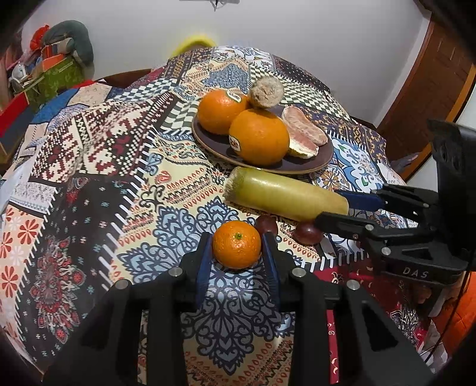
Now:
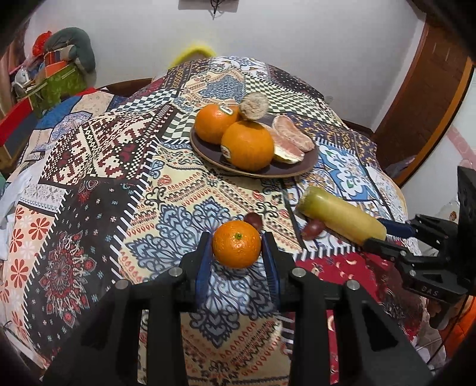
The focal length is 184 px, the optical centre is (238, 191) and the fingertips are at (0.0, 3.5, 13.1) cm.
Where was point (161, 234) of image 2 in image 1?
[159, 242]
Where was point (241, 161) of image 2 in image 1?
[251, 155]
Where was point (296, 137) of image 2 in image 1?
[309, 130]
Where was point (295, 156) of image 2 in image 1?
[309, 150]
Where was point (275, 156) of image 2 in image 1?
[289, 149]
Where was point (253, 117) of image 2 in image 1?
[266, 104]
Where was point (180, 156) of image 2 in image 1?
[180, 148]
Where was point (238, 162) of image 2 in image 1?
[248, 155]
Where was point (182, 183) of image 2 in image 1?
[184, 181]
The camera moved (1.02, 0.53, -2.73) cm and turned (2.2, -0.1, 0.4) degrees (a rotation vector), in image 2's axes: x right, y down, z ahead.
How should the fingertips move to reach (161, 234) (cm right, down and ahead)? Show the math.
Match in image 1: (159, 242)
Lens distortion: small
With the camera's turn undone = (159, 242) rotated by (-2.2, 0.1, -0.4) degrees = (159, 250)
Disparity in y = 250 - 234 = 16 px
Pixels from centre = 250 - 191 = 59 px
Depth = (focal length * move down - pixels from centre * move ahead) / disparity = (184 * 0.53 - 59 * (-2.73)) / 16 = (97.52 - (-161.07)) / 16 = 258.59 / 16 = 16.2 cm
Right of the camera ~ -7.4 cm
Down from the camera ~ 4.1 cm
From the fingertips = (right, down, depth) - fingertips = (-7.4, 4.1, 16.2) - (0.0, 3.5, 13.1) = (-7.4, 0.6, 3.1) cm
Between the fingers? no
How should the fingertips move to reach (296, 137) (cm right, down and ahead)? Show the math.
Match in image 1: (309, 130)
Lens distortion: too large to triangulate
Depth ~ 25.9 cm
Right of the camera ~ 8.7 cm
Down from the camera ~ -8.1 cm
From the fingertips = (right, down, depth) - fingertips = (8.7, -8.1, 25.9) - (0.0, 3.5, 13.1) = (8.7, -11.6, 12.8) cm
Between the fingers? no
